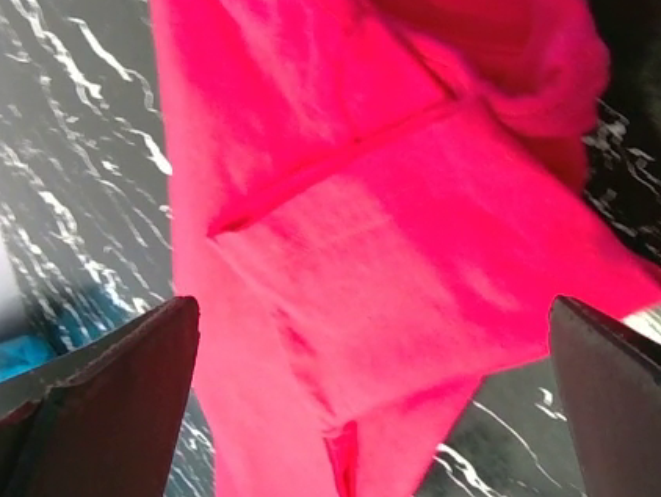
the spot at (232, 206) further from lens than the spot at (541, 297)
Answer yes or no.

yes

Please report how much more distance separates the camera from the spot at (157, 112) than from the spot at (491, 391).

0.102 m

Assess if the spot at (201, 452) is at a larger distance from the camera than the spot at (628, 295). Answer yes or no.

yes

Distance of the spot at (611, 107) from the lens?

0.147 m

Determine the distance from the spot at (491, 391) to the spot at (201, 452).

0.406 m

